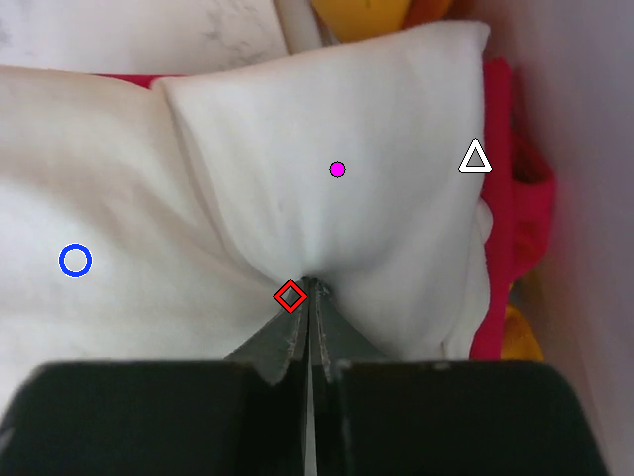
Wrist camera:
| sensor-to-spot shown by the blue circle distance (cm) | 15 |
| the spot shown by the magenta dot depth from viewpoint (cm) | 14 |
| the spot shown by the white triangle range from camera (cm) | 14 |
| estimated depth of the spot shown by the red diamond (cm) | 13 |
